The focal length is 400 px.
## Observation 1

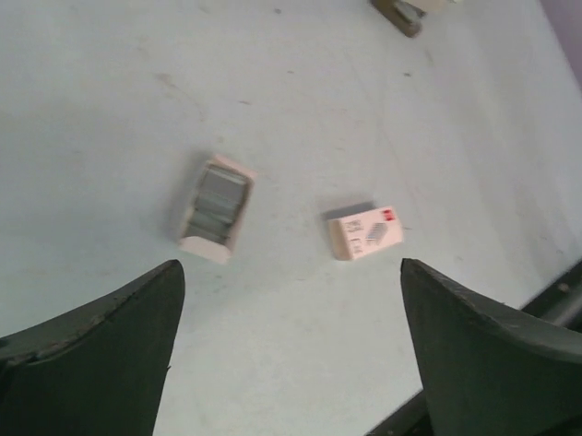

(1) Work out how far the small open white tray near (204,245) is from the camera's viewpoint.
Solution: 22.3 centimeters.
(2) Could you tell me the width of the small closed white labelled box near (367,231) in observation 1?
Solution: 3.0 centimeters.
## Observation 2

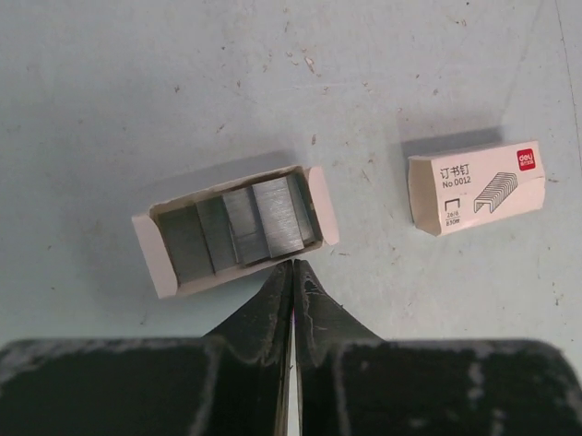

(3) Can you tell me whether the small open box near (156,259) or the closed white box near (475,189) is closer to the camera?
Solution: The small open box.
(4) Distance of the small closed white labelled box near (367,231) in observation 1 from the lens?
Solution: 28.5 centimeters.
